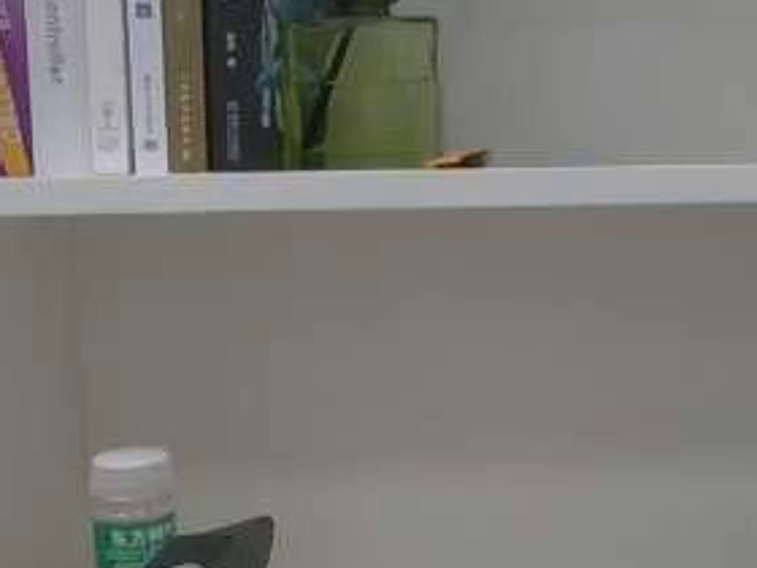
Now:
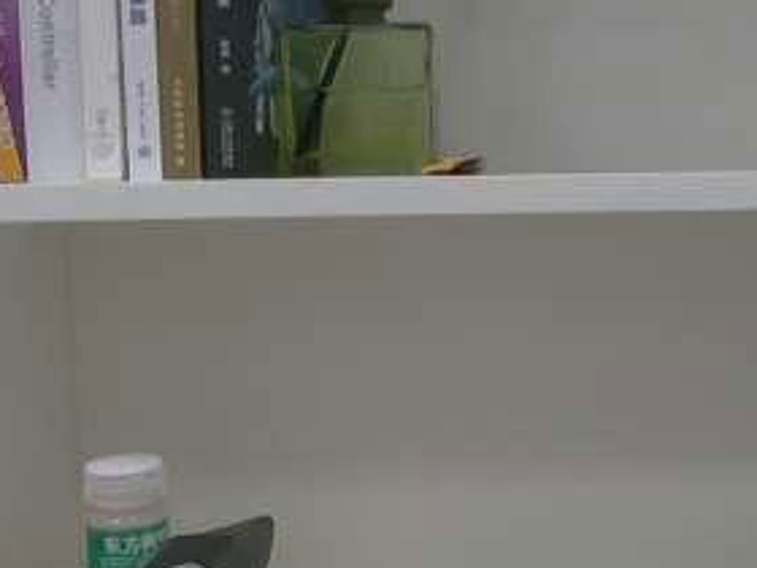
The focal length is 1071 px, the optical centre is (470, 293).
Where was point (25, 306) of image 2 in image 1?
[31, 300]
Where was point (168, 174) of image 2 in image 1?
[175, 168]
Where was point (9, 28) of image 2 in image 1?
[15, 22]
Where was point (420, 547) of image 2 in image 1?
[426, 541]
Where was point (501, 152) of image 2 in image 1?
[506, 145]
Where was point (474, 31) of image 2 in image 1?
[479, 24]
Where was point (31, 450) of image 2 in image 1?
[37, 443]
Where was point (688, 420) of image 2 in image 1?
[693, 414]
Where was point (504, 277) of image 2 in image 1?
[509, 270]
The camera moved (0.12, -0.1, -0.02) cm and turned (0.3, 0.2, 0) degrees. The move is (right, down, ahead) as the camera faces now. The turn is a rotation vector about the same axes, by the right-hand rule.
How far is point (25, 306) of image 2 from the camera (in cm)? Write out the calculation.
Match in image 1: (31, 300)
Lens distortion: small
With the camera's turn undone = (31, 300) rotated by (-0.3, -0.2, 0) degrees = (27, 306)
Parallax in x = 27 - 25 = 2 px, too small to triangulate
Estimated depth ≈ 64.7 cm
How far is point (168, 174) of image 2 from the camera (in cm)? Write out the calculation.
Match in image 1: (175, 168)
Lens distortion: small
With the camera's turn undone = (175, 168) rotated by (-0.3, -0.2, 0) degrees = (171, 174)
Parallax in x = 171 - 168 = 3 px, too small to triangulate
Estimated depth ≈ 54.0 cm
